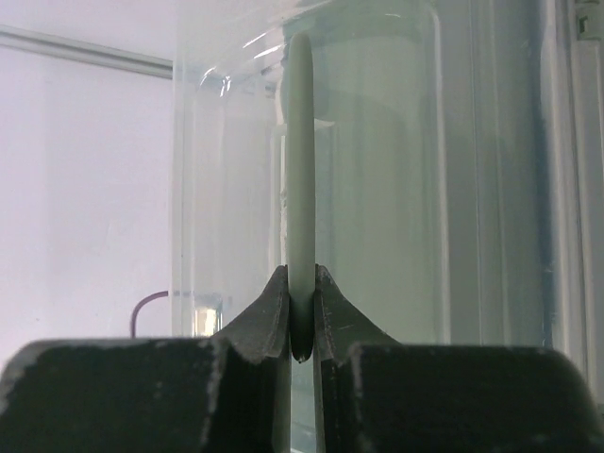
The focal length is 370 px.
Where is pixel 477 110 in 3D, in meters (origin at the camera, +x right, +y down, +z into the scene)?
(0.079, -0.052, 0.168)

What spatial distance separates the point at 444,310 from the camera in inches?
6.35

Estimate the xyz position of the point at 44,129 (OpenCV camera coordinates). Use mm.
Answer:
(-486, -175, 682)

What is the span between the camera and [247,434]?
44mm

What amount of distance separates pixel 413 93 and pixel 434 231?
0.066 meters

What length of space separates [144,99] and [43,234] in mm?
332

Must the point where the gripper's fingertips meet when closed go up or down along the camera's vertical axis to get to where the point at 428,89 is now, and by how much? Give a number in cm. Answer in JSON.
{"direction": "up", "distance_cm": 8.0}

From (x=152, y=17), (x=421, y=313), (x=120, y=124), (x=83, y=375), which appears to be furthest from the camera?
(x=120, y=124)

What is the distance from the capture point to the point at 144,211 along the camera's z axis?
78.1cm

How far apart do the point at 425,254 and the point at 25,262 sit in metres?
0.780

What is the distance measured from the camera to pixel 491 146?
16.7 centimetres

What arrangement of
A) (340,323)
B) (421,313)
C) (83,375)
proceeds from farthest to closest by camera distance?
(421,313) > (340,323) > (83,375)

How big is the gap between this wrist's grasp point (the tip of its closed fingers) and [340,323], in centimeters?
6.5

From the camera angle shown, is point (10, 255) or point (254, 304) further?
point (10, 255)

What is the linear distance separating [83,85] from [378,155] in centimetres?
74.4

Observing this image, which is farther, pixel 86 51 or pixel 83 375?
pixel 86 51

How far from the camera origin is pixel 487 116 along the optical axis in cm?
16.8

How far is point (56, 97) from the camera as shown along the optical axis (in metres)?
0.687

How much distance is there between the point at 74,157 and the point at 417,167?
744mm

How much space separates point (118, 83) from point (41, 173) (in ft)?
0.748

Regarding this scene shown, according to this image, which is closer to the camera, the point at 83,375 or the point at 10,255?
the point at 83,375

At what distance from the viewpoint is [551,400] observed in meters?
0.031

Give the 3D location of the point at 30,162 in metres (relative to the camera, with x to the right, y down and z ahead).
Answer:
(-0.508, -0.112, 0.676)

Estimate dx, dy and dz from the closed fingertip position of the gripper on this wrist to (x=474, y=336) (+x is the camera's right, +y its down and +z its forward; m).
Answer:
(0.077, 0.033, 0.012)

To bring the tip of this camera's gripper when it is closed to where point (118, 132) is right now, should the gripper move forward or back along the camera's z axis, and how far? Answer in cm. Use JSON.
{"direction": "forward", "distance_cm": 59.4}

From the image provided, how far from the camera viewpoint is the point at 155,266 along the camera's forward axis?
800mm

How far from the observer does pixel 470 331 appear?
161mm
